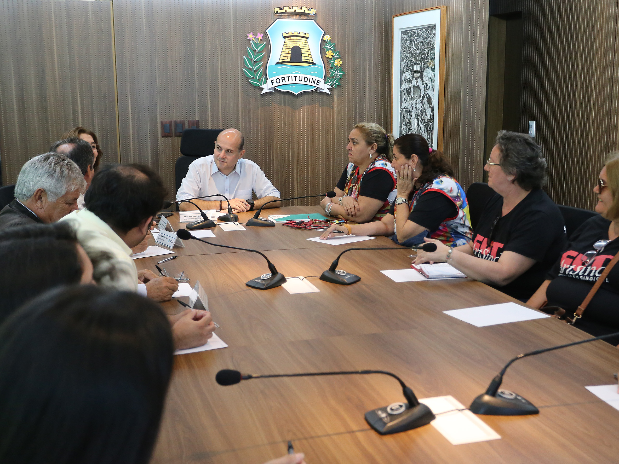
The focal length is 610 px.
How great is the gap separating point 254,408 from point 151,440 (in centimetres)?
81

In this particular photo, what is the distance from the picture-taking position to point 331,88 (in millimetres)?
5961

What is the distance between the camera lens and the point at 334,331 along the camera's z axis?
6.34 ft

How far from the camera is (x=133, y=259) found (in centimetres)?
301

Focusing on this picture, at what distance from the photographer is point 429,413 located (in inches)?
52.6

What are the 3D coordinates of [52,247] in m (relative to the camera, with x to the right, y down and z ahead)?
(-0.44, 0.03, 1.08)

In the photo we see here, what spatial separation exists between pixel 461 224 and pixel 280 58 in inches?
123

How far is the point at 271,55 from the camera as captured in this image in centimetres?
577

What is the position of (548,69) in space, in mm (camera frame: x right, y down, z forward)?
(2210, -1504, 5551)

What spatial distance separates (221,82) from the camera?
18.8ft

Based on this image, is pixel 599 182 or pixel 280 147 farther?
pixel 280 147

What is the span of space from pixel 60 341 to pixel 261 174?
14.7ft

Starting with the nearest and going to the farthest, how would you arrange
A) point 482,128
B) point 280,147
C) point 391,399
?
1. point 391,399
2. point 482,128
3. point 280,147

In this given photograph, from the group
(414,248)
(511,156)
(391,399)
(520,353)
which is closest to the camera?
(391,399)

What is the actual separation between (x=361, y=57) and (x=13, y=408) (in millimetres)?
5768

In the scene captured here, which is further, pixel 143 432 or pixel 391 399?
pixel 391 399

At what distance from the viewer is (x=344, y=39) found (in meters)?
5.91

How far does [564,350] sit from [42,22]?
510cm

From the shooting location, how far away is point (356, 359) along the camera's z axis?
1.70 meters

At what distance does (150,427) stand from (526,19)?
6077 millimetres

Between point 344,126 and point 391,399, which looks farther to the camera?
point 344,126

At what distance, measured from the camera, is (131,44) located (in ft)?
17.9

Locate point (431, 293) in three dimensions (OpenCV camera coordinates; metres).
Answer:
(0.47, 0.24, 2.34)
